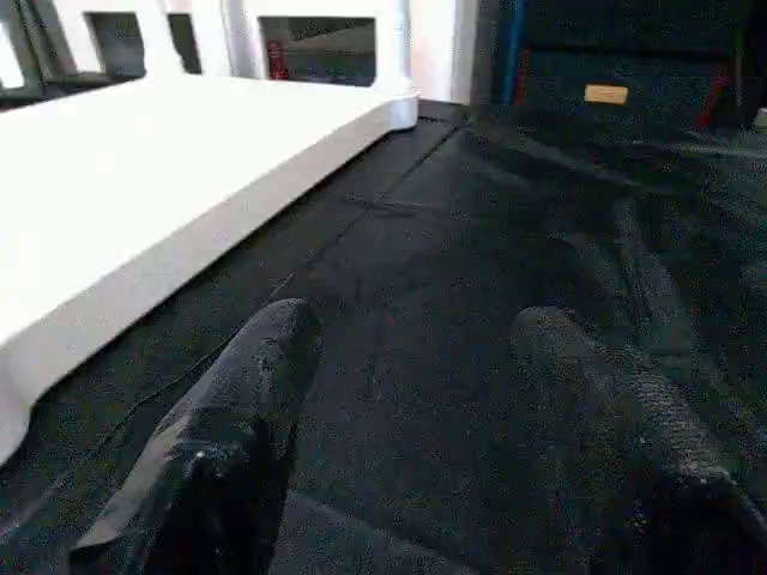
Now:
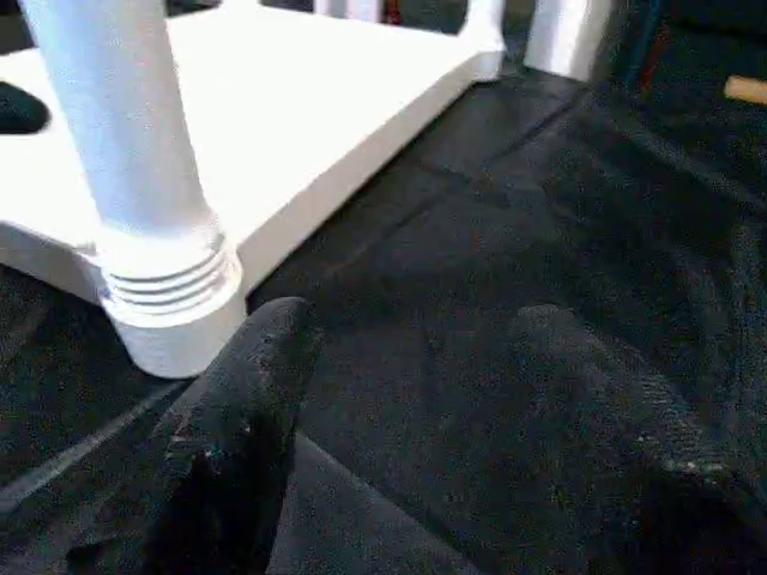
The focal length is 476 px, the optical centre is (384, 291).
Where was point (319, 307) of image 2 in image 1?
hidden
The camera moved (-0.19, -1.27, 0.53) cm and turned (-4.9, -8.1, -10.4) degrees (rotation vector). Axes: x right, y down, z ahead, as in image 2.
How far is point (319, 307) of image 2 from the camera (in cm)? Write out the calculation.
Same point in image 1: hidden, so can't triangulate
Depth ≈ 25.3 cm
